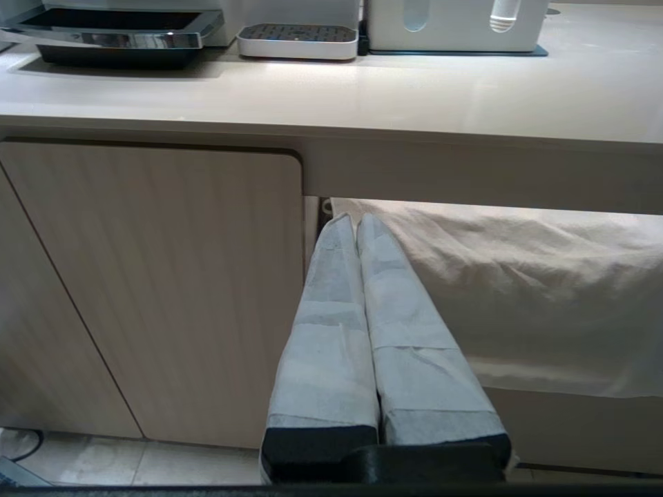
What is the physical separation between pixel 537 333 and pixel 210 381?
25.59 inches

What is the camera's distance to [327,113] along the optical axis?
1.819 ft

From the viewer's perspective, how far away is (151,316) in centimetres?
77.6

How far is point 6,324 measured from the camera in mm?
823

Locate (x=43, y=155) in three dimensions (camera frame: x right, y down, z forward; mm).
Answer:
(-377, -122, 570)

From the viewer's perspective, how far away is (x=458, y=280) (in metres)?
0.844

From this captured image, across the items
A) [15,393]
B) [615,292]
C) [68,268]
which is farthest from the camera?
[15,393]

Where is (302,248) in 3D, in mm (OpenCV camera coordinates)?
(-43, -1, 648)

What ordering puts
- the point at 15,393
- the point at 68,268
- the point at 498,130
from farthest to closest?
the point at 15,393 > the point at 68,268 > the point at 498,130

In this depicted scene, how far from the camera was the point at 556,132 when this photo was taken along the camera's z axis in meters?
0.534

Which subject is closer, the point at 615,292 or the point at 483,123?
the point at 483,123

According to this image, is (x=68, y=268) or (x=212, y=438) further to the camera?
(x=212, y=438)

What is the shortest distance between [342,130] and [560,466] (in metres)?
1.024

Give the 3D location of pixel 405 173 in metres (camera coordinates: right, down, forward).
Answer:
(0.093, -0.094, 0.568)

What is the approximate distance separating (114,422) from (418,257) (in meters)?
0.831

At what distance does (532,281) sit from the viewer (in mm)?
832

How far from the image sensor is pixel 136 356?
86.1 cm

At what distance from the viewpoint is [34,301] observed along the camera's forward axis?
0.769 metres

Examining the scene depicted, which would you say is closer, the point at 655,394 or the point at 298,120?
the point at 298,120

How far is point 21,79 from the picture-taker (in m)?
0.627

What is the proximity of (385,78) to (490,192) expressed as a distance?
228 mm

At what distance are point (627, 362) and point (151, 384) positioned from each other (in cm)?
94.3

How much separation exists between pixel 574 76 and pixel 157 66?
625 millimetres
